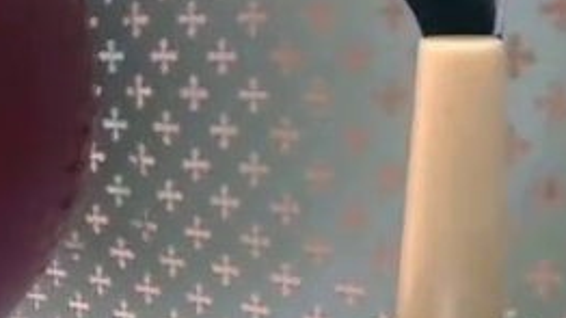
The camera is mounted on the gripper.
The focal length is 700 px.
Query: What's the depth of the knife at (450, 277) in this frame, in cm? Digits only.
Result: 9.4
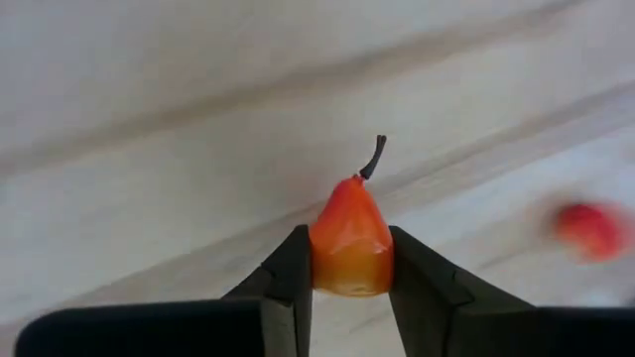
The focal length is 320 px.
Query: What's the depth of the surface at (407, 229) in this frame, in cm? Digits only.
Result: 14.2
